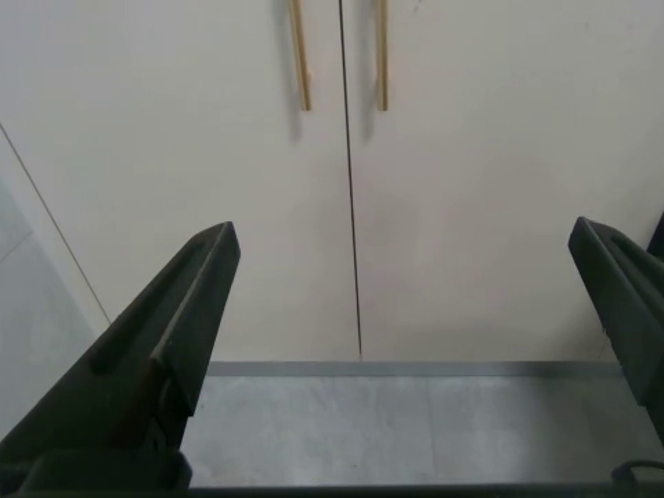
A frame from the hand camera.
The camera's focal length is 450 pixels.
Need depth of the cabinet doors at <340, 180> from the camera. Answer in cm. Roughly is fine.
55 cm.
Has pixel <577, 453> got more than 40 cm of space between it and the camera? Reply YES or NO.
YES.
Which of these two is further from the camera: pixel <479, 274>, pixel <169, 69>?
Pixel <479, 274>.
